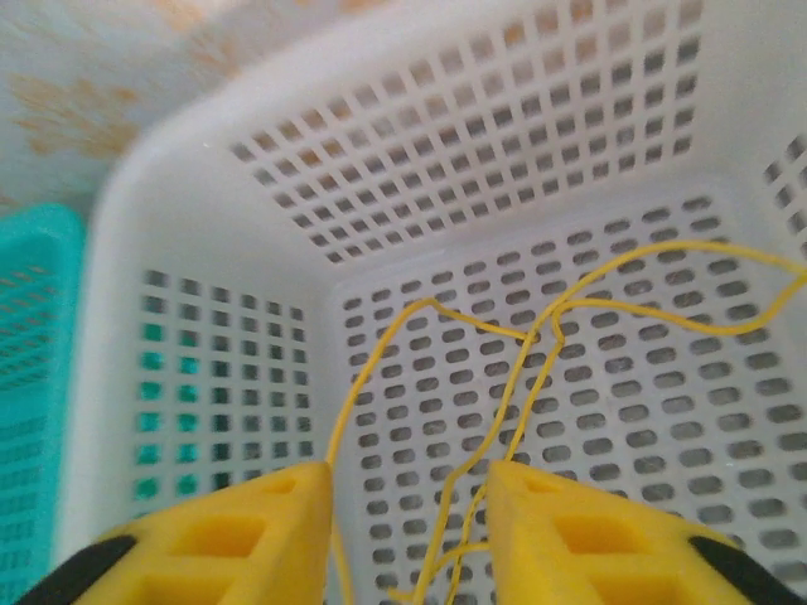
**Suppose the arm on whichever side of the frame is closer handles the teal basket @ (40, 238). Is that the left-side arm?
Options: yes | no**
yes

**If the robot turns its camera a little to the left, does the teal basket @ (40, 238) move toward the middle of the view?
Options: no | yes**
yes

